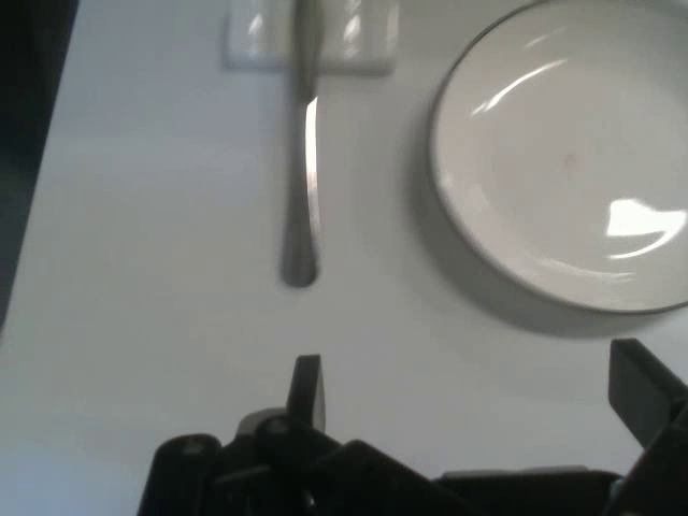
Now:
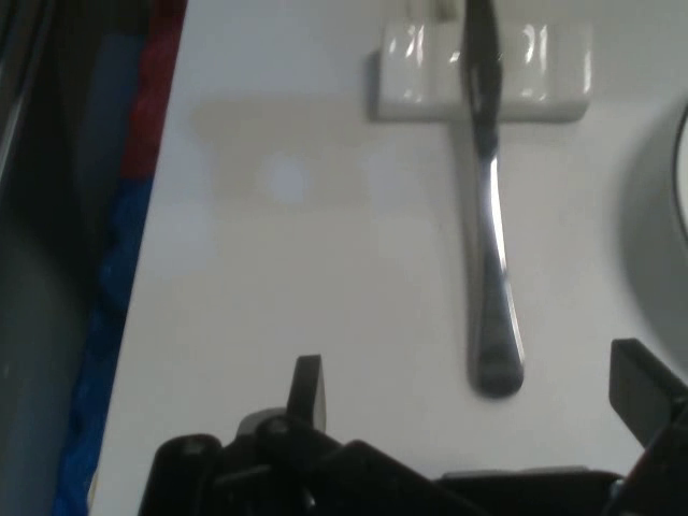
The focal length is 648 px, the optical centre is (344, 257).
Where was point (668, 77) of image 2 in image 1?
[466, 38]
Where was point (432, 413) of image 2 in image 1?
[246, 300]
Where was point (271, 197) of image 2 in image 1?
[142, 130]
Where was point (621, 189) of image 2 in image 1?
[413, 132]
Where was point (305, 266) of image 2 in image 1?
[164, 186]
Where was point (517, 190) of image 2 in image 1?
[333, 131]
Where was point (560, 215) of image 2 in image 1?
[363, 152]
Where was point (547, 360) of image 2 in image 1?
[336, 263]
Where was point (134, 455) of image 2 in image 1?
[28, 323]
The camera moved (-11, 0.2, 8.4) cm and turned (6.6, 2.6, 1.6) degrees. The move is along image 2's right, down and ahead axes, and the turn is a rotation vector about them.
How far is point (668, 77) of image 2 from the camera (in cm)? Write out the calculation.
In image 1: (466, 38)
Lens distortion: small
With the camera's turn undone = (466, 38) rotated by (-6.6, -2.6, -1.6) degrees = (428, 117)
Disparity in x = 428 - 668 = -240 px
Pixels from centre = 428 - 344 = 84 px
Depth = (focal length * move right - pixels from centre * move ahead) / disparity = (648 * (-11) - 84 * 8.4) / (-240) = (-7128 - 705.6) / (-240) = -7833.6 / (-240) = 32.6 cm
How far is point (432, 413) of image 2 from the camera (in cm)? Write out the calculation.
In image 1: (246, 300)
Lens distortion: small
With the camera's turn undone = (246, 300) rotated by (-6.6, -2.6, -1.6) degrees = (216, 380)
Disparity in x = 216 - 432 = -216 px
Pixels from centre = 216 - 344 = -128 px
Depth = (focal length * move right - pixels from centre * move ahead) / disparity = (648 * (-11) - (-128) * 8.4) / (-216) = (-7128 - (-1075.2)) / (-216) = -6052.8 / (-216) = 28.0 cm
